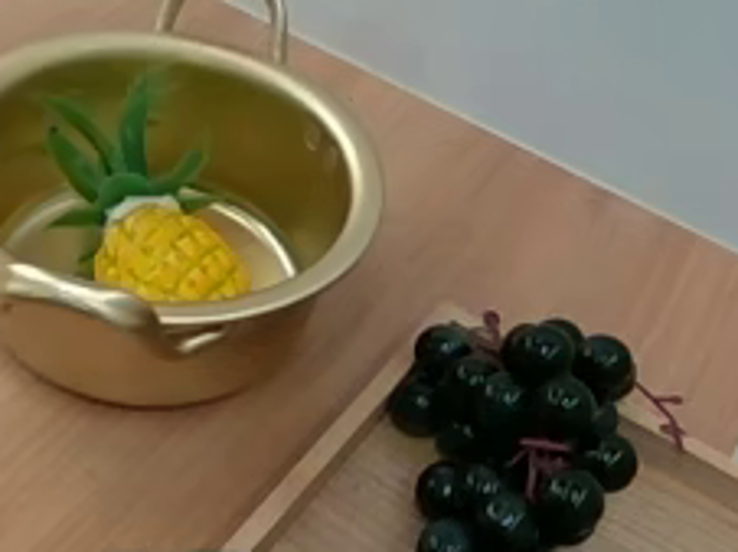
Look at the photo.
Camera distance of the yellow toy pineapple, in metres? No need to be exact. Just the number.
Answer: 0.45
